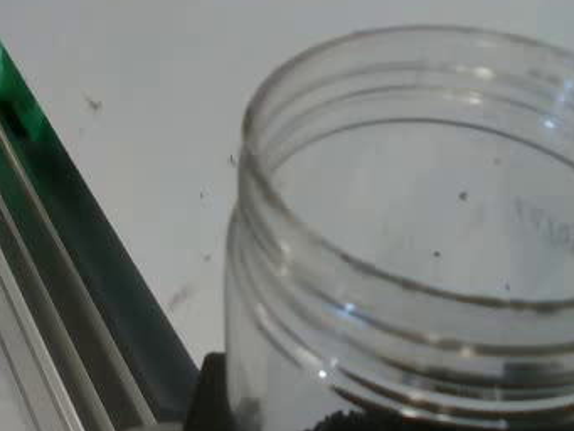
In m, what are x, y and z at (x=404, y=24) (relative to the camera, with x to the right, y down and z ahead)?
(0.039, -0.065, 0.351)

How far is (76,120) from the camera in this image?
553mm

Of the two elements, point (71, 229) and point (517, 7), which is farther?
point (71, 229)

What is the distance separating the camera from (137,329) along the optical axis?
0.70 meters

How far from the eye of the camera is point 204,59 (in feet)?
1.49

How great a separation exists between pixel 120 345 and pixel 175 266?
7.27 inches

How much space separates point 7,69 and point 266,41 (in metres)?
0.42

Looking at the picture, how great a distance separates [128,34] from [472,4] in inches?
8.78

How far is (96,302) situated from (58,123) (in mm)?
144

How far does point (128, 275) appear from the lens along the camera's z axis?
2.586 ft

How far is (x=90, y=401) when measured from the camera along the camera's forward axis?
592 mm

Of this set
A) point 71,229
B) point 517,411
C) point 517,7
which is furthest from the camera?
point 71,229

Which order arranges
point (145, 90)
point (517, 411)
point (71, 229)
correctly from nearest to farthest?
point (517, 411), point (145, 90), point (71, 229)

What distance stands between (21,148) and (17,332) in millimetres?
193

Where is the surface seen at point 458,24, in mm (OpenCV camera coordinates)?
(54, -61, 335)

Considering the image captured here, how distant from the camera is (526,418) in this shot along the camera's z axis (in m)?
0.13

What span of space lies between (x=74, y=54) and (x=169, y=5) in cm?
9.9

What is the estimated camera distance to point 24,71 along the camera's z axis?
0.61m

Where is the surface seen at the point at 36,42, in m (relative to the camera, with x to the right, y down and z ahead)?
(-0.149, -0.103, 0.595)

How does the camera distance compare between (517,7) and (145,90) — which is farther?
(145,90)

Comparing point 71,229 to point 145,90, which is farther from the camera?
point 71,229

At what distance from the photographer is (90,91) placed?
1.775ft

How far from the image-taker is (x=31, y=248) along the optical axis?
0.68 meters
